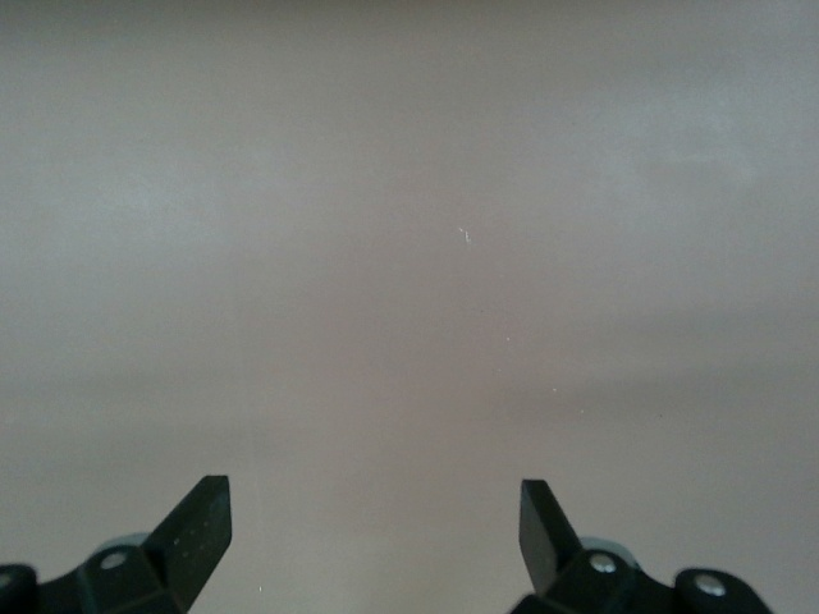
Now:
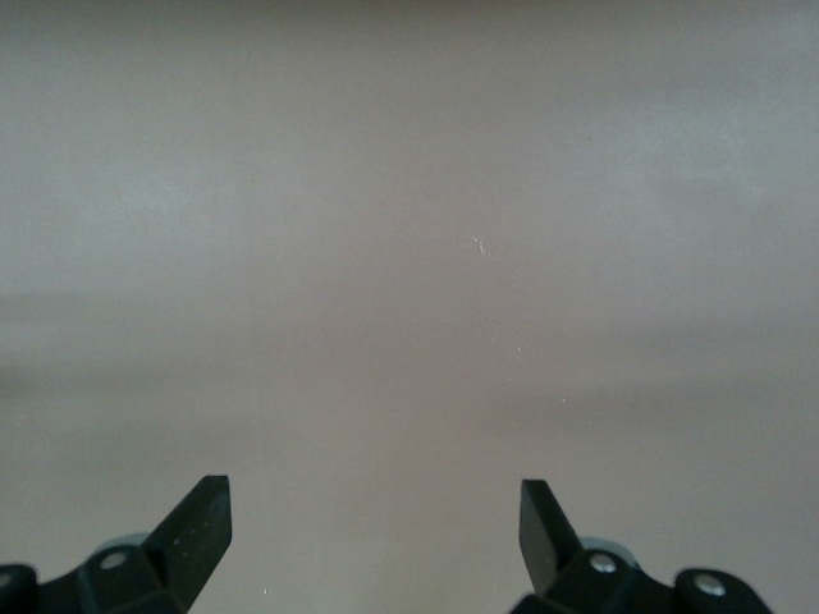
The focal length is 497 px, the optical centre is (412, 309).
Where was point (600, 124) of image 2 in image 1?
[585, 109]
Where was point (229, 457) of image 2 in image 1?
[222, 457]
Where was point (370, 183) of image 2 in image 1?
[353, 176]
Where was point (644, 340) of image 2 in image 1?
[635, 327]
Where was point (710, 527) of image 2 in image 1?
[708, 514]
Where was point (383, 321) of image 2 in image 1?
[370, 315]
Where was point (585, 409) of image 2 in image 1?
[577, 399]
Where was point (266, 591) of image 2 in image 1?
[262, 590]
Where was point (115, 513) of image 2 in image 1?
[108, 516]
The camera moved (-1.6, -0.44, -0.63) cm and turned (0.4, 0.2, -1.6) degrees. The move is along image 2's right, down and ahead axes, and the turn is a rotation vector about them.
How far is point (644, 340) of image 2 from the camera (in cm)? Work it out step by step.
In image 1: (635, 327)
Lens distortion: small
Corrected for the turn = (635, 327) rotated by (-0.4, -0.2, 1.6) degrees = (632, 337)
Shift in x = 632 − 644 = -12 px
Pixels from centre = 632 − 412 = 220 px
Depth = (focal length × move right − pixels from centre × move ahead) / shift = (497 × (-1.6) − 220 × (-0.63)) / (-12) = (-795.2 − (-138.6)) / (-12) = -656.6 / (-12) = 54.7 cm
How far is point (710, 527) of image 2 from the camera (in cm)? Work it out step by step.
In image 1: (708, 514)
Lens distortion: small
Corrected for the turn = (708, 514) rotated by (-0.4, -0.2, 1.6) degrees = (701, 526)
Shift in x = 701 − 710 = -9 px, too small to triangulate
Estimated depth ≈ 57.9 cm
